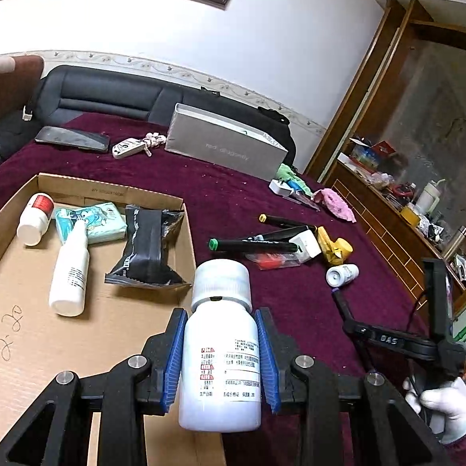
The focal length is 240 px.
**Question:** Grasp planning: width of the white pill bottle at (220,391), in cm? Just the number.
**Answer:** 2.9

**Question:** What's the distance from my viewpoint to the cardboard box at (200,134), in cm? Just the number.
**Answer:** 48.2

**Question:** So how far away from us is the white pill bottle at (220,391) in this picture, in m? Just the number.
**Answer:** 0.072

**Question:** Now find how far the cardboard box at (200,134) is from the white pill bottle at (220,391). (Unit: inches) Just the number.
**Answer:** 20.1

